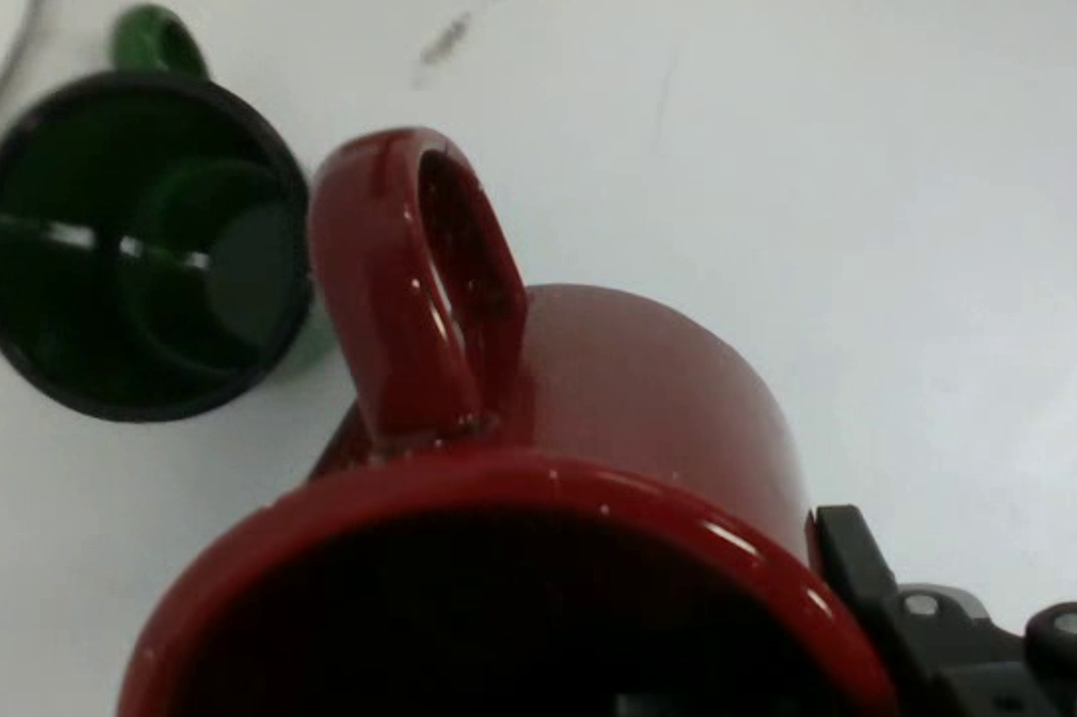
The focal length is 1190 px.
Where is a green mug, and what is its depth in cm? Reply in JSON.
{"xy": [145, 272], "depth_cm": 38.1}
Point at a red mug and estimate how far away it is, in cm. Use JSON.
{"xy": [559, 474], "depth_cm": 12.4}
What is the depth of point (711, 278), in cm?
39.1
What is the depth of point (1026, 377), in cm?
39.4
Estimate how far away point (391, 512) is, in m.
0.12
